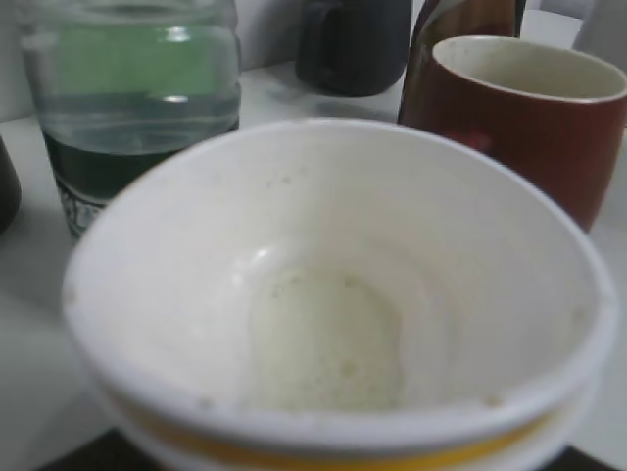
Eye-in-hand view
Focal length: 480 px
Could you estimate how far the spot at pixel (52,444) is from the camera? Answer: About 14.0 cm
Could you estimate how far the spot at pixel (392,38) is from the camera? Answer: About 35.0 cm
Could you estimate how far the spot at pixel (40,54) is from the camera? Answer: About 12.2 cm
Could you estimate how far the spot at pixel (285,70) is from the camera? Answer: About 41.6 cm
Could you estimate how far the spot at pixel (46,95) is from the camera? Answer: About 12.7 cm
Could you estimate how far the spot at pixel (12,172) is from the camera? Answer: About 22.5 cm
